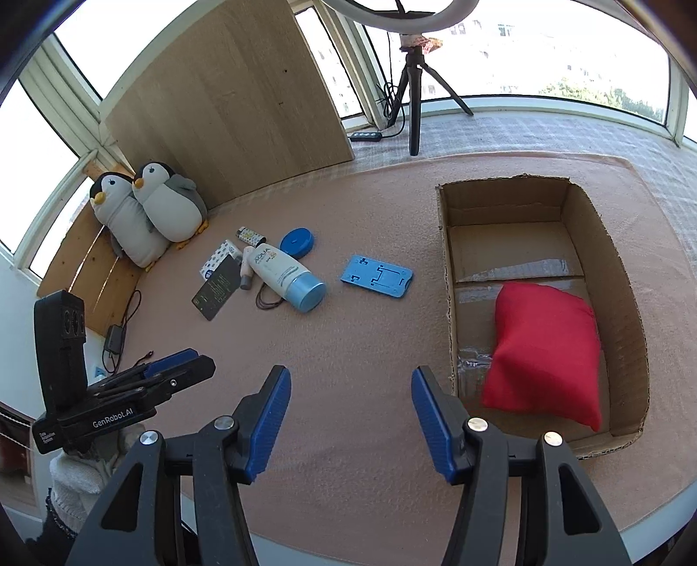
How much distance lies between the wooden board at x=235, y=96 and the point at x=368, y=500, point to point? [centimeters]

61.1 cm

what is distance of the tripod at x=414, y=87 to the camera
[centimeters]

31.6 cm

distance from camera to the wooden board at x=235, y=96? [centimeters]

34.5 cm

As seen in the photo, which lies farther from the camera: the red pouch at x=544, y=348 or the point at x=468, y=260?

The point at x=468, y=260

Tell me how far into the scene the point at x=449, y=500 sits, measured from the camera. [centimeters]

16.9 cm

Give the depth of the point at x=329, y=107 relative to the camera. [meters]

0.361 m

